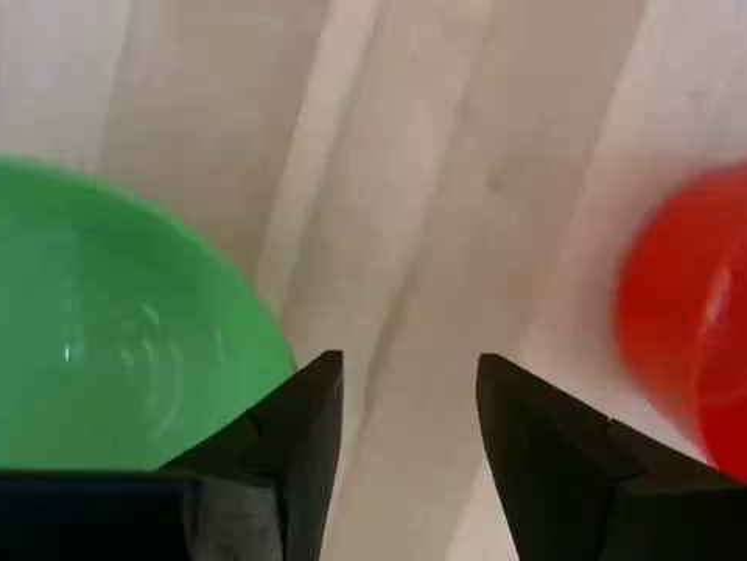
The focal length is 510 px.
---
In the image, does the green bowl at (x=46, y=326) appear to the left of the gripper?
Yep
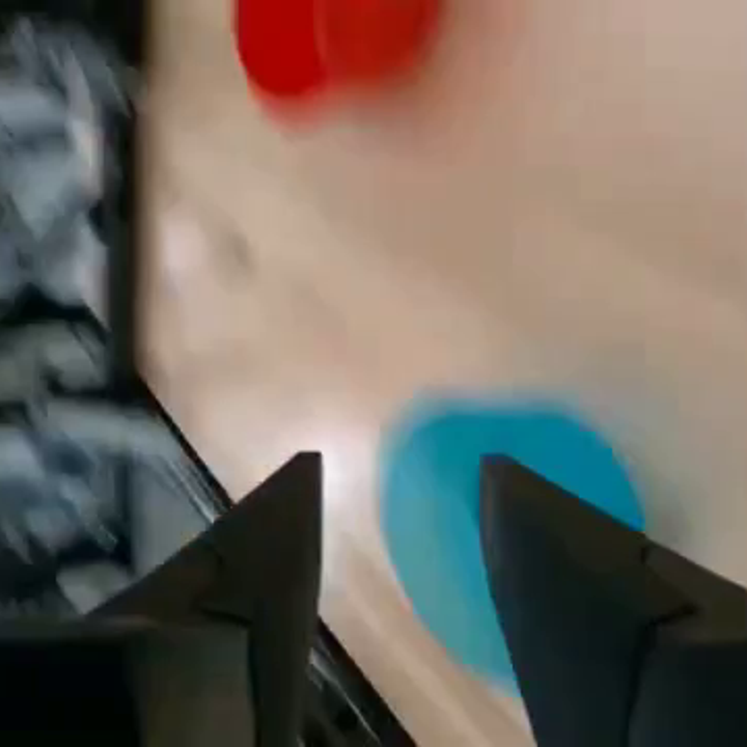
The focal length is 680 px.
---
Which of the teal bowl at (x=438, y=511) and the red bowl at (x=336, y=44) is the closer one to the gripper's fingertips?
The teal bowl
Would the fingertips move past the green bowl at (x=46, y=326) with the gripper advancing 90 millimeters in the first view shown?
Yep
